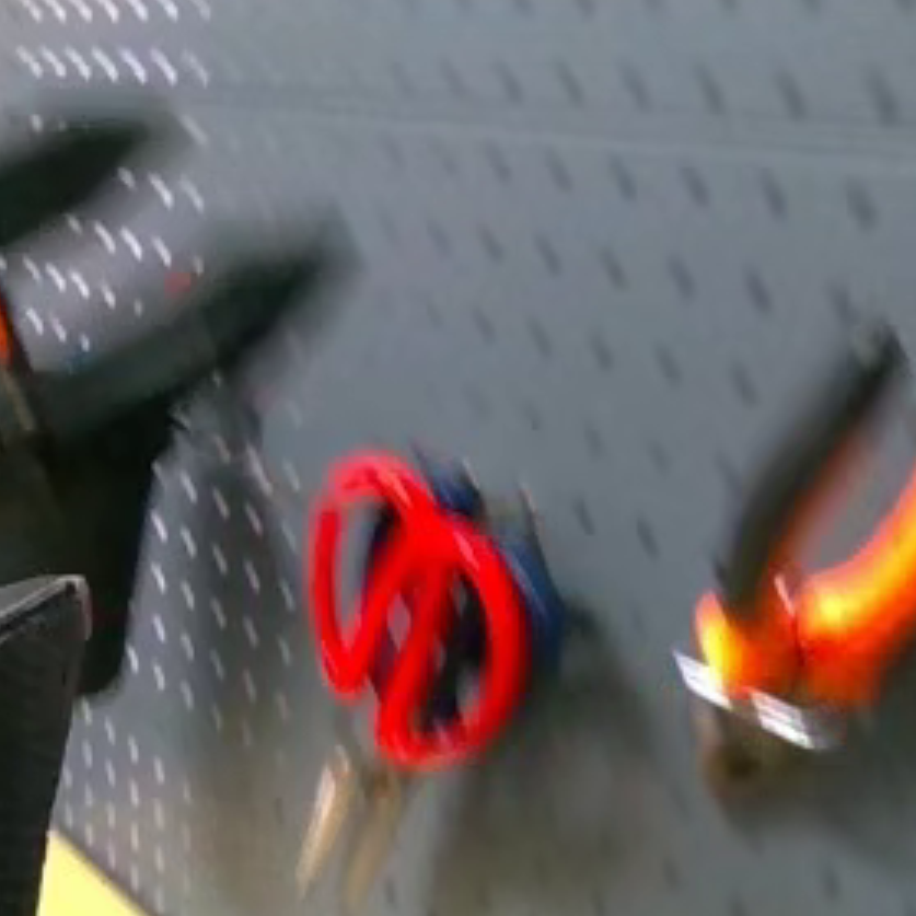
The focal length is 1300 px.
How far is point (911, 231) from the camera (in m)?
0.279
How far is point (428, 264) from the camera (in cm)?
39.8
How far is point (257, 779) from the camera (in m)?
0.545
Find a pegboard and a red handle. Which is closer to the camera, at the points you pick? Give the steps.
Pegboard: at (677, 60), depth ≈ 31.7 cm
Red handle: at (438, 553), depth ≈ 35.4 cm
Comparison: 31.7 < 35.4
Answer: pegboard
